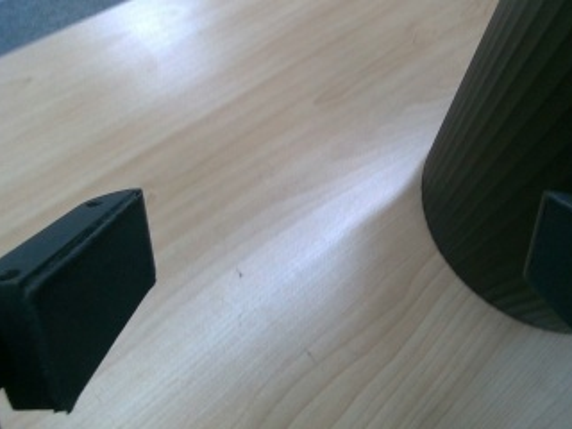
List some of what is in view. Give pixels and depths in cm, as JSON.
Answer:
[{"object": "ribbed bin wall", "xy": [565, 134], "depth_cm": 14.3}]

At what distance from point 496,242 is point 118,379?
0.242 metres

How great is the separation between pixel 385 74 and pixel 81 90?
267mm

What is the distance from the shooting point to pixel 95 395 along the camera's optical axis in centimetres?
24.4

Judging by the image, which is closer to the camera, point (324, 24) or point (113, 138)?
point (113, 138)

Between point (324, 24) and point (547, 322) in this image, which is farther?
point (324, 24)

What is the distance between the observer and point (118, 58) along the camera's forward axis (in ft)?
1.182

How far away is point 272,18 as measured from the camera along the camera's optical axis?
382 mm

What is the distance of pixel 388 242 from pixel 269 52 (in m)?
0.210

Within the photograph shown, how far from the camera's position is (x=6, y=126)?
33.0 centimetres

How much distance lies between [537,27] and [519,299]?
160mm

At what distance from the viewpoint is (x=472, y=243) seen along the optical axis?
0.767 ft

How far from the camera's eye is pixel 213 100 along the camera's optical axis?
1.112ft

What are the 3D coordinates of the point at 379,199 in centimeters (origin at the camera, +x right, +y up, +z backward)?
(7.3, 1.2, -29.7)

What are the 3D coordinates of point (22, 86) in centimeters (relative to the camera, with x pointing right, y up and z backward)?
(-22.3, 10.9, -34.7)

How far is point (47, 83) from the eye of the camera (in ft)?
1.144

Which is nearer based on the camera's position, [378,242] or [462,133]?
[462,133]

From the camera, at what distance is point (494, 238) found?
0.696 ft
